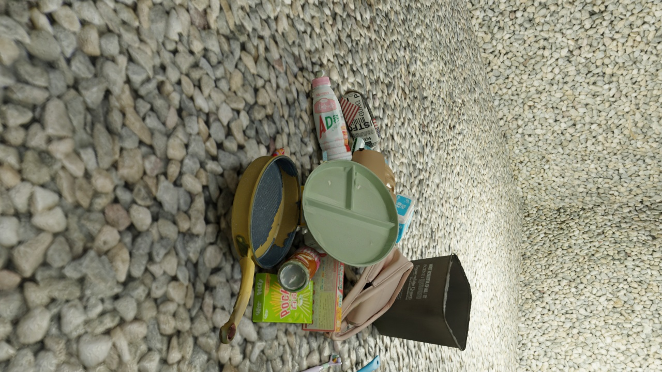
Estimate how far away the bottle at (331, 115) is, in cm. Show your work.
Edge pixels: (317, 71), (338, 159)
Real span ≈ 20.5 cm
Apparent span = √((338 - 317)² + (159 - 71)²) = 90 px
Focal length ≈ 470 px
Depth = focal length × real span / apparent span = 470 × 20.5 / 90 = 107.1 cm
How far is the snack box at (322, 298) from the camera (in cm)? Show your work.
Edge pixels: (330, 256), (321, 331)
Real span ≈ 15.5 cm
Apparent span = √((330 - 321)² + (331 - 256)²) = 76 px
Depth = focal length × real span / apparent span = 470 × 15.5 / 76 = 95.9 cm
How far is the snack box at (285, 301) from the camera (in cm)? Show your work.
Edge pixels: (253, 299), (313, 299)
Real span ≈ 11.3 cm
Apparent span = 313 - 253 = 60 px
Depth = focal length × real span / apparent span = 470 × 11.3 / 60 = 88.5 cm
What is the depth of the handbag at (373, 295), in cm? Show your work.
Edge pixels: (399, 249), (336, 340)
Real span ≈ 24.5 cm
Apparent span = √((399 - 336)² + (340 - 249)²) = 111 px
Depth = focal length × real span / apparent span = 470 × 24.5 / 111 = 103.7 cm
